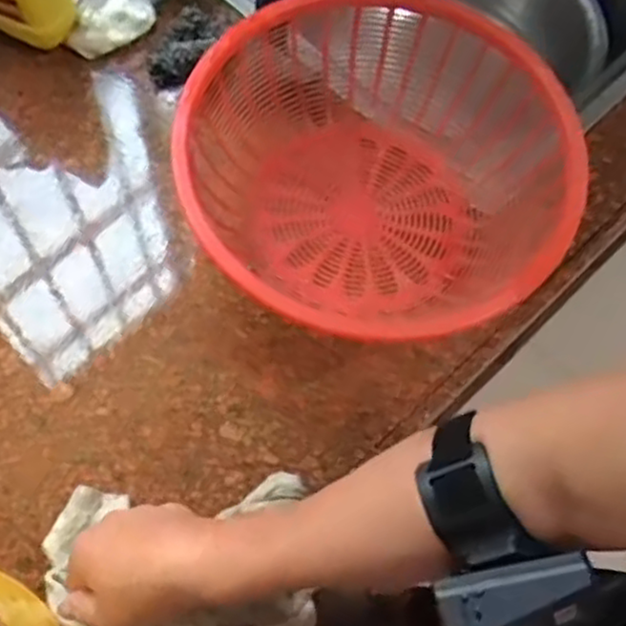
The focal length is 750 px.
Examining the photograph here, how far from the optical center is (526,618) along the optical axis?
0.319 metres

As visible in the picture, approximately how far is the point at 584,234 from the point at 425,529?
37.0cm

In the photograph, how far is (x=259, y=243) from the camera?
589 mm

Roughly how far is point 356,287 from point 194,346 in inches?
5.28

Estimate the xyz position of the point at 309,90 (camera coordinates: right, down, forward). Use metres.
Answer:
(-0.003, -0.182, 0.621)

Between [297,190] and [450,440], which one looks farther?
[297,190]

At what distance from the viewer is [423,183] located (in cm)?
62.4

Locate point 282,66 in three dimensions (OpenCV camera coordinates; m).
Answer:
(-0.025, -0.197, 0.608)

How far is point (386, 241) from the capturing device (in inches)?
23.70

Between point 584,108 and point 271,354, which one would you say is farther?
point 584,108

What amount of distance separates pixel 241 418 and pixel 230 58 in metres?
0.272

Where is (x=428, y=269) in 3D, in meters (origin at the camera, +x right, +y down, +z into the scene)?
(0.090, -0.033, 0.589)

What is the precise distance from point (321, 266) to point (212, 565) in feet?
0.905

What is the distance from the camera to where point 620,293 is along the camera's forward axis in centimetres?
178.4

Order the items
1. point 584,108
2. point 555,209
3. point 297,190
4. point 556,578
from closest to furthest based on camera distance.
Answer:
1. point 556,578
2. point 555,209
3. point 297,190
4. point 584,108

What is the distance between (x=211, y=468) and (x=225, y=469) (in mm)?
10

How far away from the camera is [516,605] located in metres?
0.321

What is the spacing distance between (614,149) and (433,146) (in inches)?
6.18

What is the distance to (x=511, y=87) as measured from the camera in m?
0.570

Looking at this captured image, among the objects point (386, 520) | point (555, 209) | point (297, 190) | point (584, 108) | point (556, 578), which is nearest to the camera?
point (556, 578)

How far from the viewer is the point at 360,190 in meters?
0.622

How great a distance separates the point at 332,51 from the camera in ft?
1.990

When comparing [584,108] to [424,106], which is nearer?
[424,106]
